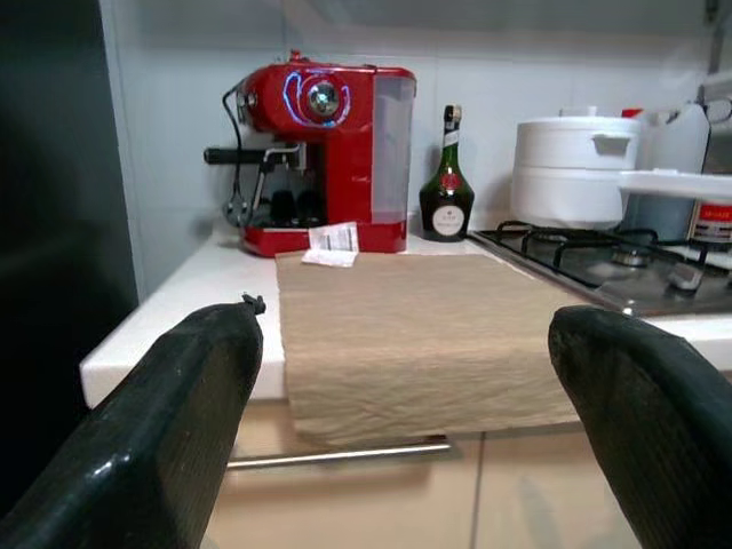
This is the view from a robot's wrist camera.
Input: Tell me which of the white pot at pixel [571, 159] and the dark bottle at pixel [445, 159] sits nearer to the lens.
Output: the white pot
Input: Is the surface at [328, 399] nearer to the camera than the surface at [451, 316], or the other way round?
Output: the surface at [328, 399]
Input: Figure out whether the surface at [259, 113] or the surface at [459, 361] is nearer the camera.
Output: the surface at [459, 361]
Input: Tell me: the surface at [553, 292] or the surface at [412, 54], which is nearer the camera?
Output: the surface at [553, 292]
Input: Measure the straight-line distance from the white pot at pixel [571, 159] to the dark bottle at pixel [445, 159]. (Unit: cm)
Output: ~21.2 cm
